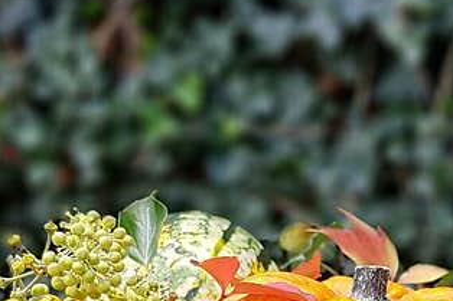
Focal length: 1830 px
Relative to the camera, the green berry cluster seen at (88, 270) sits at a depth of 717 millimeters.
Looking through the camera, the surface at (59, 238) is about 717 millimeters away.
Taking depth into account, the green berry cluster seen at (88, 270) and the surface at (59, 238) are 17 millimeters apart.
